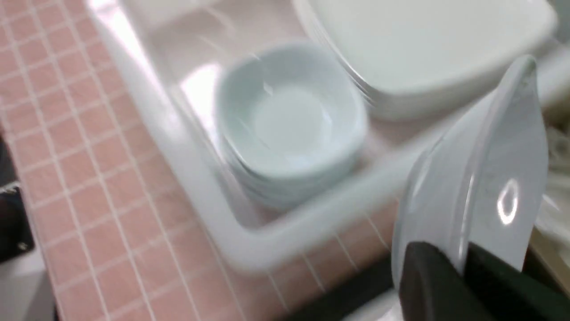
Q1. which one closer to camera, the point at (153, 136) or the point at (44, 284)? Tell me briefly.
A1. The point at (153, 136) is in front.

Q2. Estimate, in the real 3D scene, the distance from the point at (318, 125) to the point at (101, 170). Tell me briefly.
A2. Around 261 millimeters, point to point.

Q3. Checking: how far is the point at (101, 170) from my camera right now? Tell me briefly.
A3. About 461 millimeters from the camera.

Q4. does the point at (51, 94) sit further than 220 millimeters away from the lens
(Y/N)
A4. Y

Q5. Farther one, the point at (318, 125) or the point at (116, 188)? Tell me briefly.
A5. The point at (116, 188) is the more distant one.

